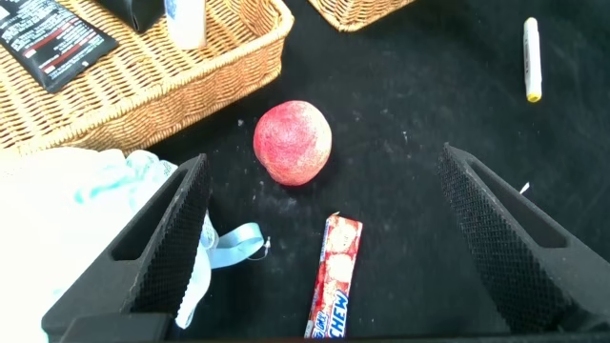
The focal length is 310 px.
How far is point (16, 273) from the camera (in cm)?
15.0
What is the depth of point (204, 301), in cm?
24.0
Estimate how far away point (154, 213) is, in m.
0.086
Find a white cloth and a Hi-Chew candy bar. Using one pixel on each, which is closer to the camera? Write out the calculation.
White cloth: at (66, 191), depth ≈ 16.0 cm
Hi-Chew candy bar: at (335, 276), depth ≈ 24.8 cm
Depths: 16.0 < 24.8
Answer: white cloth
